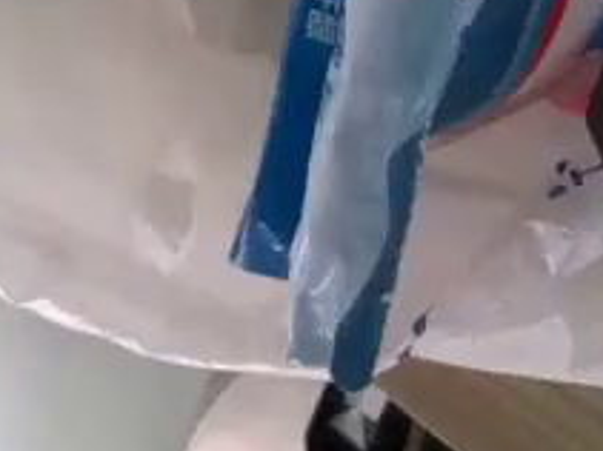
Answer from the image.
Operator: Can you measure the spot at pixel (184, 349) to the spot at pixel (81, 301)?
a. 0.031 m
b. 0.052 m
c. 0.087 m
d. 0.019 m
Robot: a
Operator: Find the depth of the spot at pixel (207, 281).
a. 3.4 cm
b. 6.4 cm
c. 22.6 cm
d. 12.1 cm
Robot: c
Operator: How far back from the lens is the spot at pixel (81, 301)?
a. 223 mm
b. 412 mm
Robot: a
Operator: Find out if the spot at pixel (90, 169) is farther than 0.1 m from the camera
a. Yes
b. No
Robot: a
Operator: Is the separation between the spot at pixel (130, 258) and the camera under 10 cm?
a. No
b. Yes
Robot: a
